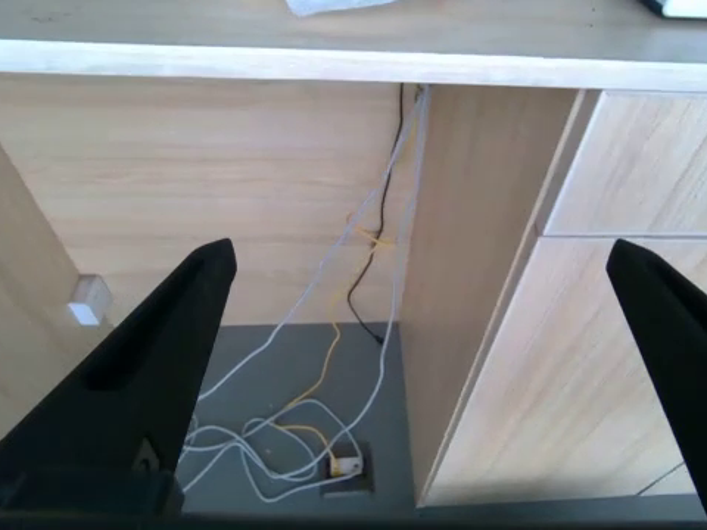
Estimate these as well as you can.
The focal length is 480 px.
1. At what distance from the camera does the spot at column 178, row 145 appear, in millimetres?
922mm
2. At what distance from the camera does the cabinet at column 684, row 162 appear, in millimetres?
329mm
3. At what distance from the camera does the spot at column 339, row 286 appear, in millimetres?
1204mm
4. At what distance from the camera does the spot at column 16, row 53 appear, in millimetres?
271mm
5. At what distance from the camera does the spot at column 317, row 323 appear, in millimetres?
1312mm
